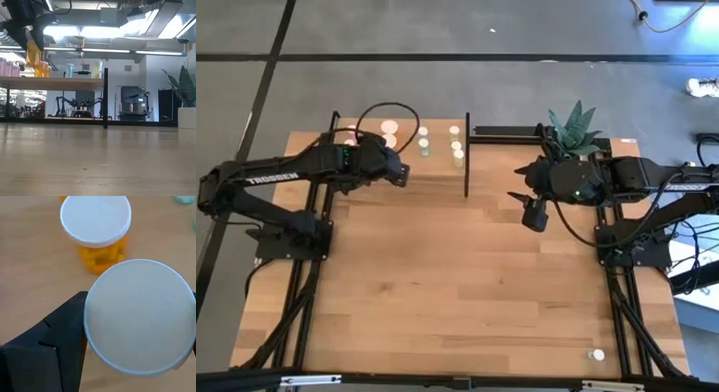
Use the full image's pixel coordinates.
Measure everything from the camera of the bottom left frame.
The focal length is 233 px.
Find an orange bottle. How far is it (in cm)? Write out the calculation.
Pixel: (141, 315)
Edge pixels: (141, 259), (141, 375)
Apparent span = 375 - 259 = 116 px
Physical span ≈ 4.5 cm
Distance = focal length · physical span / apparent span = 233 · 4.5 / 116 = 9.0 cm
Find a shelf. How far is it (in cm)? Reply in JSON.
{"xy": [29, 266], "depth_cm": 21.0}
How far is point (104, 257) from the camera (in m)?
0.18
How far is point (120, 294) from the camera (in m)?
0.09
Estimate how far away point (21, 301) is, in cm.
19.7
